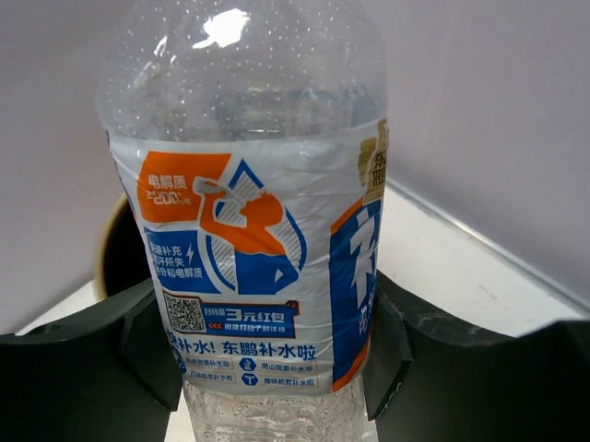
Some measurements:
<question>Estimate the left/right move needed to align the gripper with the labelled bottle at (250, 231). [inches]</question>
<answer>Left 0.1 in</answer>
